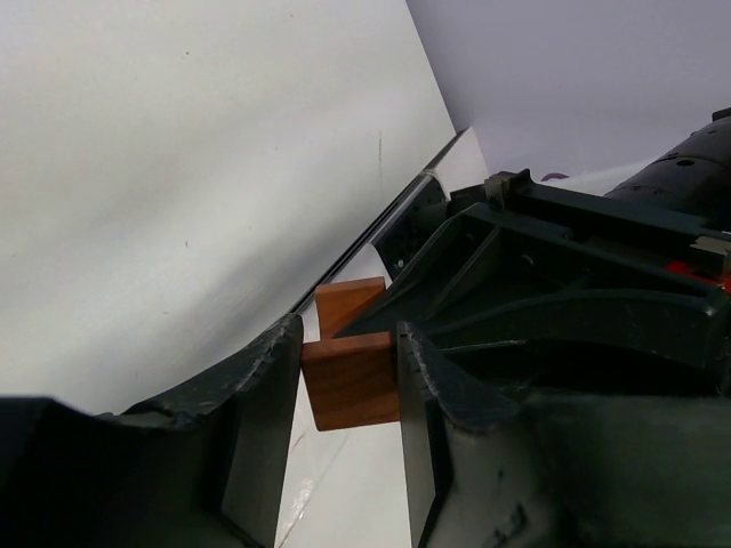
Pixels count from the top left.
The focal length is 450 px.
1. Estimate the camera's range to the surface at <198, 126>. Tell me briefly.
Around 38.9 centimetres.
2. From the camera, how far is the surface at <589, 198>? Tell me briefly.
Its depth is about 16.0 centimetres.
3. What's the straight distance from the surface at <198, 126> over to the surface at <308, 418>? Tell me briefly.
It's about 29.5 centimetres.
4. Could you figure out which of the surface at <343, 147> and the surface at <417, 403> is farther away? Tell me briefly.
That would be the surface at <343, 147>.
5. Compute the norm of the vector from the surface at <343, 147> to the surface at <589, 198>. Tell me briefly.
The distance is about 41.3 centimetres.
